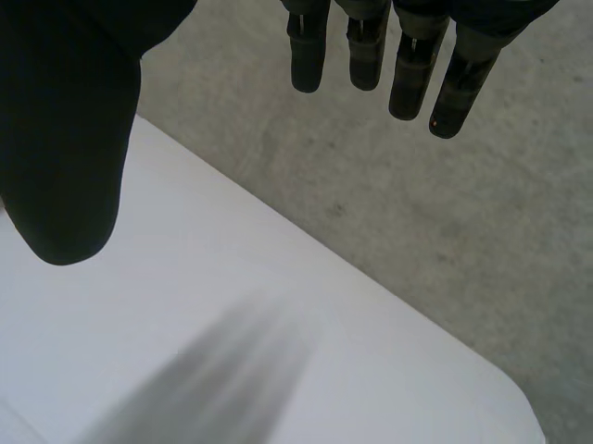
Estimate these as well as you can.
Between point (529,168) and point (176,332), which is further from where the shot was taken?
point (529,168)
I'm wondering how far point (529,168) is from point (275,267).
approximately 17.0 inches
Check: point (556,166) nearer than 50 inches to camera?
yes
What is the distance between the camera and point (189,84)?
approximately 29.0 inches
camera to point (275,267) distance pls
approximately 20.7 inches
